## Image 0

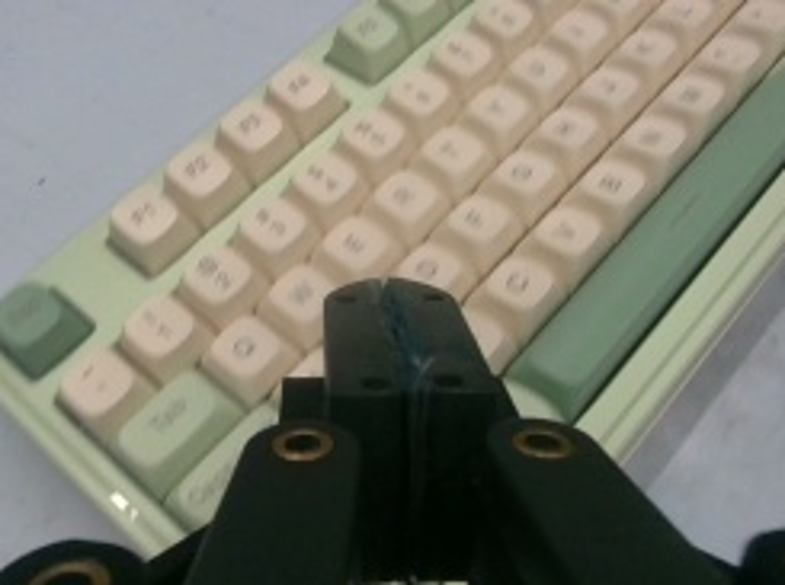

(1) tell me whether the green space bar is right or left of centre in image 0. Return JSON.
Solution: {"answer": "right"}
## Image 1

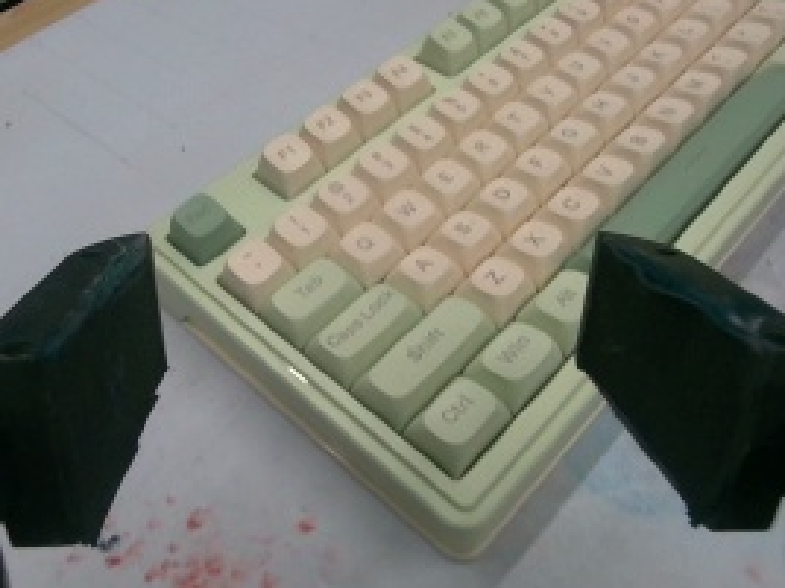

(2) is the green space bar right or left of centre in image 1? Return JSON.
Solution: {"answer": "right"}
